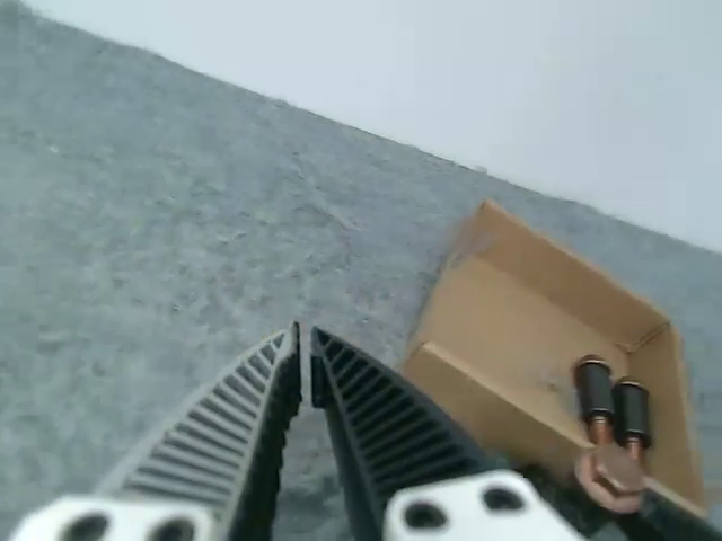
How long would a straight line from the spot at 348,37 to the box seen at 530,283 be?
Approx. 0.247 m

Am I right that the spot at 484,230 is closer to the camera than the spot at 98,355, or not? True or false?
False

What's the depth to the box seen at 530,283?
Approx. 0.382 m

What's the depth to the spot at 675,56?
Approx. 0.421 m

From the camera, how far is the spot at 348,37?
Approx. 0.420 m

